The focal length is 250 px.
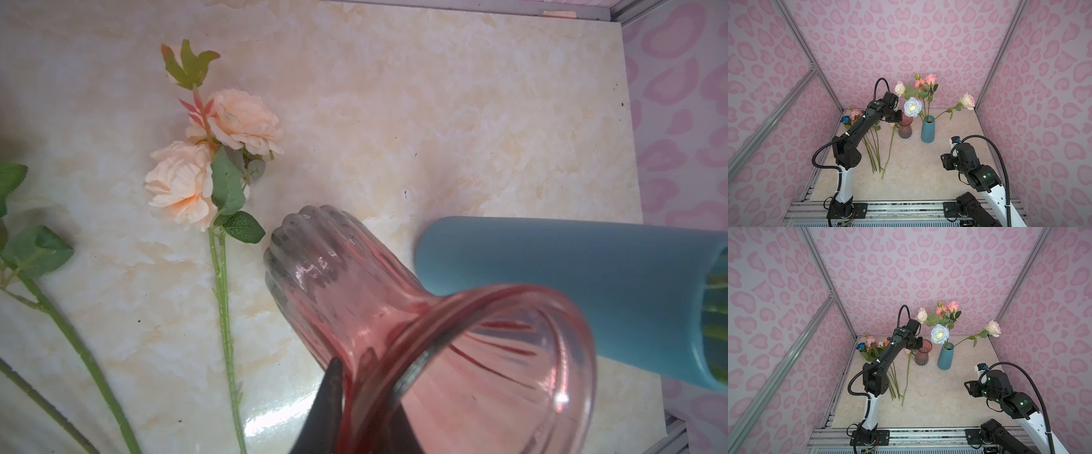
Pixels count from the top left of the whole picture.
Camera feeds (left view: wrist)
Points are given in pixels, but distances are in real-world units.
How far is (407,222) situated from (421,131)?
10.9cm

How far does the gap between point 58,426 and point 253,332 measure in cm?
16.2

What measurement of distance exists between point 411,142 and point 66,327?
370 millimetres

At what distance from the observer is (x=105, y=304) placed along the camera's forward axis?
0.222 m

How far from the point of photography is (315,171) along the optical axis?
0.278 metres

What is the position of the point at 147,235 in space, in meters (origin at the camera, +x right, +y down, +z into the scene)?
(-0.188, 0.008, 0.232)

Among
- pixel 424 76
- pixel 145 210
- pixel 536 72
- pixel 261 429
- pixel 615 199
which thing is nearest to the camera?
pixel 145 210

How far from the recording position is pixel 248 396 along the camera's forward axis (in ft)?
0.838

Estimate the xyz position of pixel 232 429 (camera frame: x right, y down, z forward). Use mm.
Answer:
(-120, 187, 251)

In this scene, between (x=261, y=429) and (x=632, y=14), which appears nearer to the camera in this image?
(x=261, y=429)

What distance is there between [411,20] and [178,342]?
42.2cm

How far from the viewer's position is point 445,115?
32.9 cm

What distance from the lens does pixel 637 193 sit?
44.7 cm

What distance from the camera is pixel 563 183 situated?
1.288ft

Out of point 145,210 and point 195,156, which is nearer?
point 195,156

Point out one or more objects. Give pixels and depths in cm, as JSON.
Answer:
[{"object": "peach spray", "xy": [221, 157], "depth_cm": 19.6}]

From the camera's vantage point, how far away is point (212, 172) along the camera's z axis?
0.200 metres

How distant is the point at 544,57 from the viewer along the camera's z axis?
382 millimetres
